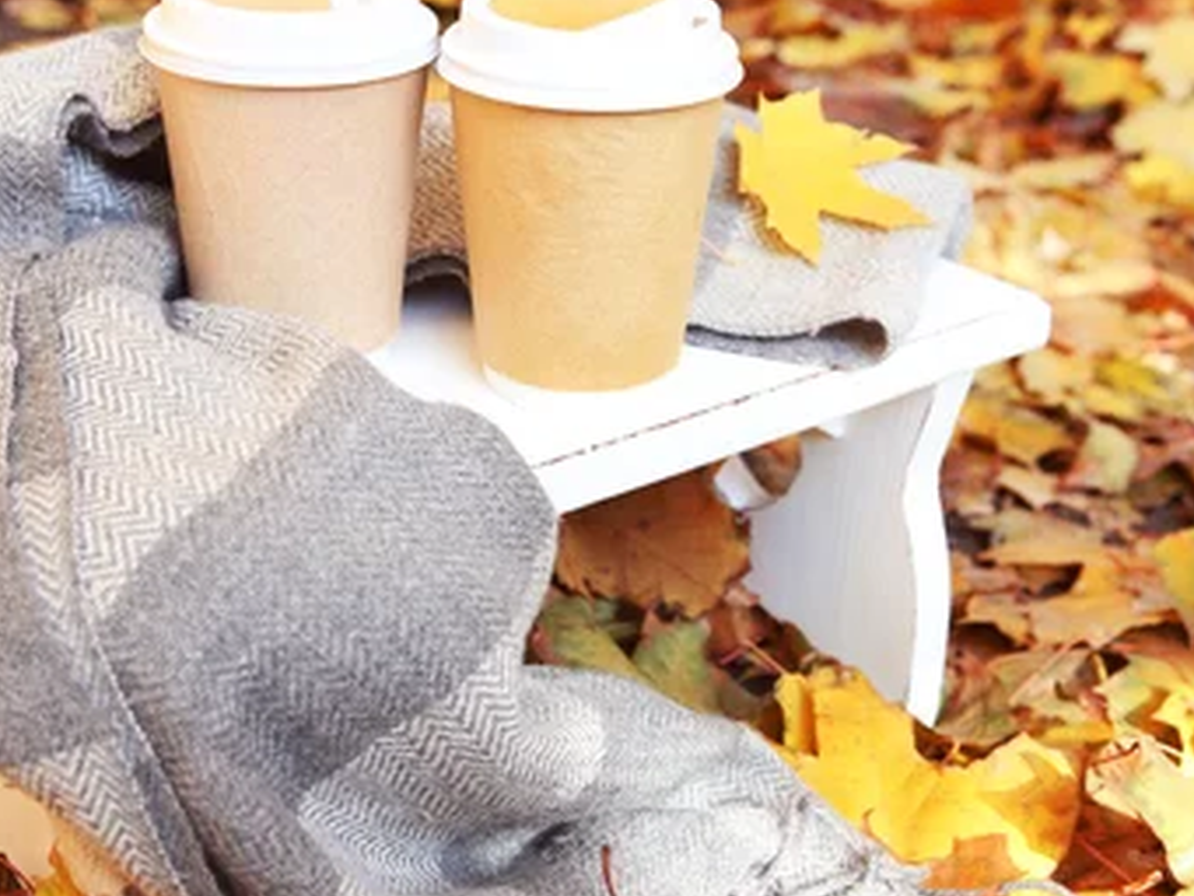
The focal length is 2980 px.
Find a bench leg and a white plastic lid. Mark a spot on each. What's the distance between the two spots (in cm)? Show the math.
Bench leg: pixel (870, 544), depth ≈ 104.6 cm
White plastic lid: pixel (288, 22), depth ≈ 86.2 cm
Difference across the image ≈ 24.8 cm
Depth difference = 104.6 - 86.2 = 18.4 cm
Distance = √(difference across the image² + depth difference²) = √(24.8² + 18.4²) = 30.9 cm
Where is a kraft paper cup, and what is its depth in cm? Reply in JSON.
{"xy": [586, 173], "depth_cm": 87.2}
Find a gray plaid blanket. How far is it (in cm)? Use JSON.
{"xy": [267, 600], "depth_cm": 80.4}
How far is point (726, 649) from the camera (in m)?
1.083
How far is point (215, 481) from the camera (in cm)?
81.9
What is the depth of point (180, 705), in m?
0.788
